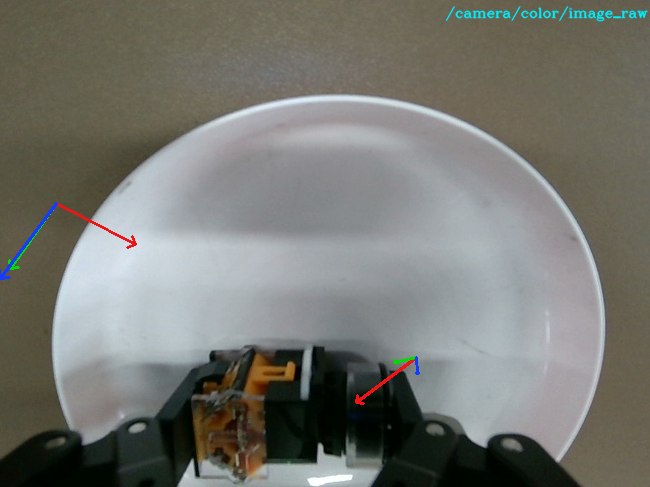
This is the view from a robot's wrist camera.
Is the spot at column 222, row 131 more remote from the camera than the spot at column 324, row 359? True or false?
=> False.
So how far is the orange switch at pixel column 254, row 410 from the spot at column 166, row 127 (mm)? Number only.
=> 94
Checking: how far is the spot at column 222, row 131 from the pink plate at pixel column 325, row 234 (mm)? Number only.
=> 47
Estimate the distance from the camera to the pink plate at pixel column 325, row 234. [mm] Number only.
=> 136
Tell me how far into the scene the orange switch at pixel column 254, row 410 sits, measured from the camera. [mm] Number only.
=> 122
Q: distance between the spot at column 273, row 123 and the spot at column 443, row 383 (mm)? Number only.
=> 116
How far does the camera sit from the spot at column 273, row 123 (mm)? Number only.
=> 117
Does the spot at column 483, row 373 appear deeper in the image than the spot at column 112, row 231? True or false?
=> True.
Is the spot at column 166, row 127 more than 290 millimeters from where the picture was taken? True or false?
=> False.
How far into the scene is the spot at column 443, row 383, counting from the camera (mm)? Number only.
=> 155
